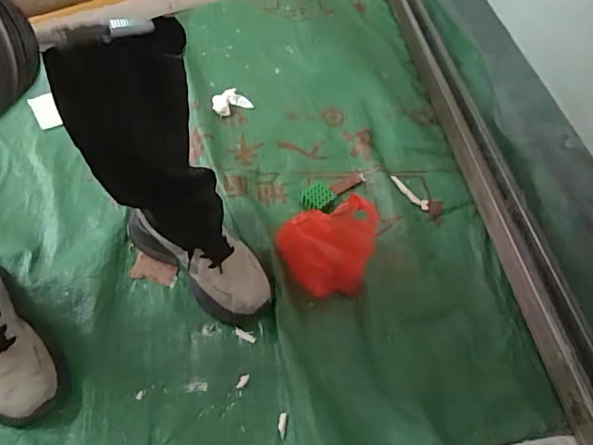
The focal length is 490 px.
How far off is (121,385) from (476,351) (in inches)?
20.70

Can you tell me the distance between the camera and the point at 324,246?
750 millimetres

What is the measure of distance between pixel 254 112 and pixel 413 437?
0.679m

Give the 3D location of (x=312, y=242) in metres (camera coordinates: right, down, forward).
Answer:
(0.023, 0.028, 0.755)

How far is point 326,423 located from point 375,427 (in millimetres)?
74

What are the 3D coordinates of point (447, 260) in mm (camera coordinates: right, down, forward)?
(260, 62, 878)

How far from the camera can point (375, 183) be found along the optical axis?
3.109 feet

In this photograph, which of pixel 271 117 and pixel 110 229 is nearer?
pixel 110 229

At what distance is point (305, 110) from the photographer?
42.54 inches

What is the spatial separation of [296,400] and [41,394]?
0.336m

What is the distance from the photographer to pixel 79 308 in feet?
2.391

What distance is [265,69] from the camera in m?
1.128

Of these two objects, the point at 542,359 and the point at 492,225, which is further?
the point at 492,225

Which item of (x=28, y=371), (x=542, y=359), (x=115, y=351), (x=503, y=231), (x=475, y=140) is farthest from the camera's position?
(x=475, y=140)

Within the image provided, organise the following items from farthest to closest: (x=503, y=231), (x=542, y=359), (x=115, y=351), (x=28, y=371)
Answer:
1. (x=503, y=231)
2. (x=542, y=359)
3. (x=115, y=351)
4. (x=28, y=371)

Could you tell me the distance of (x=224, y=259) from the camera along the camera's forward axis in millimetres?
738

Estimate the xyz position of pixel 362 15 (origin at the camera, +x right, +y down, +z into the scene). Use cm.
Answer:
(17.4, -55.8, 130.0)

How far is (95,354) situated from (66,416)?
0.277 ft

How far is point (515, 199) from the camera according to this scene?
0.925m

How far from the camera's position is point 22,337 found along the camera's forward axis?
25.29 inches

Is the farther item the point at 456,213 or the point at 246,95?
the point at 246,95

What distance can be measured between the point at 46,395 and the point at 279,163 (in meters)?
0.558

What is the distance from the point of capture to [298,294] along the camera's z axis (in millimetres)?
789
